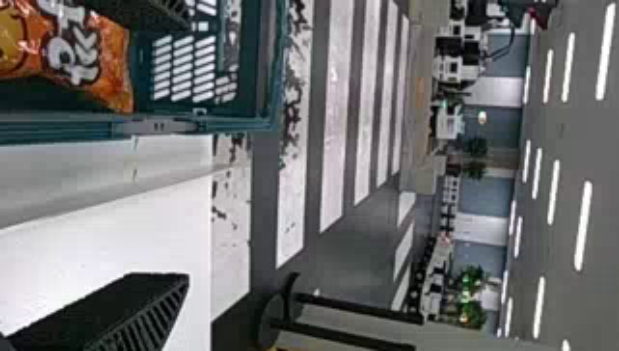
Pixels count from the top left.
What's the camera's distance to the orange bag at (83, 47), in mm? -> 320 millimetres, roughly.
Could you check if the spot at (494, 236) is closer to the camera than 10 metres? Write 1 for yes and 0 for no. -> 0
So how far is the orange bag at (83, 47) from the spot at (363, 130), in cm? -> The distance is about 392.0 centimetres.
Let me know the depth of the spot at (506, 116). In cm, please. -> Somewhere near 1358.0 centimetres.
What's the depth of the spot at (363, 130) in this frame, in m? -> The depth is 4.157 metres.
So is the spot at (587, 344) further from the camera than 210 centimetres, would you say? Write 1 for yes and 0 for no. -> 1
